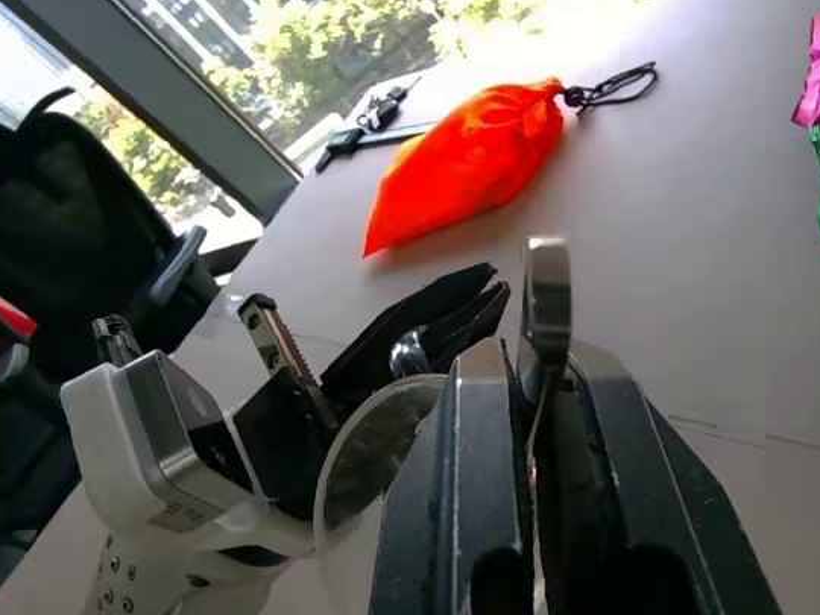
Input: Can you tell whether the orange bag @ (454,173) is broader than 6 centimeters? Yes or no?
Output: Yes
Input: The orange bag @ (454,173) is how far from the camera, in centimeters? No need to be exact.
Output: It's roughly 48 centimeters from the lens.
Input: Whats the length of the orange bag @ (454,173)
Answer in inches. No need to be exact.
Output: It's 8 inches long.
